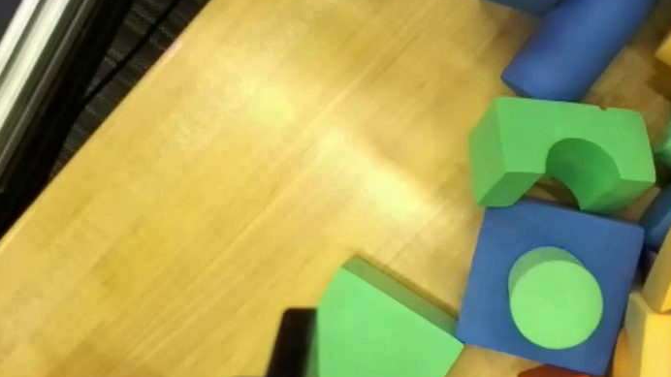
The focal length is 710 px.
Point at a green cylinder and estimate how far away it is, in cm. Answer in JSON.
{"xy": [559, 302], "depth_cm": 30.0}
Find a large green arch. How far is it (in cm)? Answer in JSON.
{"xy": [385, 336], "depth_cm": 36.4}
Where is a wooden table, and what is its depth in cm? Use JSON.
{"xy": [200, 230], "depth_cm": 40.9}
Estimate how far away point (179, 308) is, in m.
0.42
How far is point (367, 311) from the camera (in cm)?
36.3
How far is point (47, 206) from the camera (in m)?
0.42
